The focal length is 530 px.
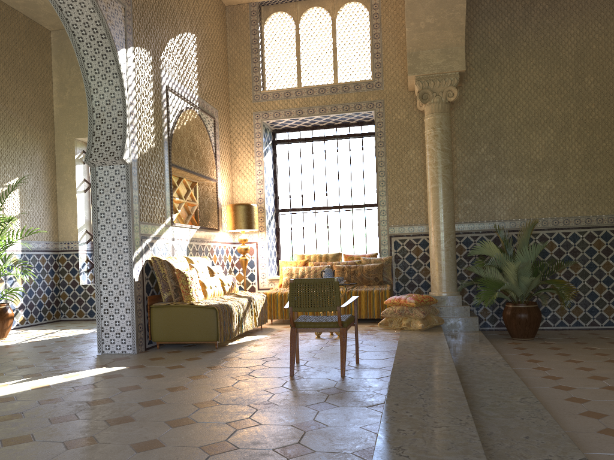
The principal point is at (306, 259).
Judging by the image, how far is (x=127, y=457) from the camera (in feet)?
13.1

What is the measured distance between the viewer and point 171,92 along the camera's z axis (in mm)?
10326

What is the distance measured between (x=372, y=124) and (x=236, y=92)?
3584mm

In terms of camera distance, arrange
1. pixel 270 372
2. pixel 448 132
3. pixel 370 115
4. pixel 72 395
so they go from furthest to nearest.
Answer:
pixel 370 115 > pixel 448 132 > pixel 270 372 > pixel 72 395

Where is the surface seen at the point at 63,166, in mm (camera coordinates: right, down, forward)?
(-6670, -2543, 14529)

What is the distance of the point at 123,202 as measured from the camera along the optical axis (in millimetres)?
8666

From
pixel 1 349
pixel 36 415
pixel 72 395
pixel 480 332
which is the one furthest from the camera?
pixel 480 332

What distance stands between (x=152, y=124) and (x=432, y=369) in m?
6.42

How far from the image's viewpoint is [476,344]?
9439 millimetres

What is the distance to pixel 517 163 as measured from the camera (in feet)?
39.8

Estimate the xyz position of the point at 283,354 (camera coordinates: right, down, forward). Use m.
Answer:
(-0.35, 1.45, 8.12)

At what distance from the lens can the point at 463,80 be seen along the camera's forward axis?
40.6 ft

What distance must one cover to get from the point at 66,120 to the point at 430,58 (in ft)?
32.0

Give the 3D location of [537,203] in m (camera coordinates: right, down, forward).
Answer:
(5.23, -1.26, 12.05)

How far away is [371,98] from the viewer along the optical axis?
1281 centimetres

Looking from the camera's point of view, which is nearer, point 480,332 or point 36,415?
point 36,415

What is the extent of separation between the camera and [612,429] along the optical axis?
5.31 m

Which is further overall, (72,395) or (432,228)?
(432,228)

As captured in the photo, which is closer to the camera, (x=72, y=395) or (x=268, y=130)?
(x=72, y=395)

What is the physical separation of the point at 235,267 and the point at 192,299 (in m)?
4.55

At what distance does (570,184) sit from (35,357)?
1133 cm

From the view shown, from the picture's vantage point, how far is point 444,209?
1158cm

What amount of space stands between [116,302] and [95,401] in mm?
3211
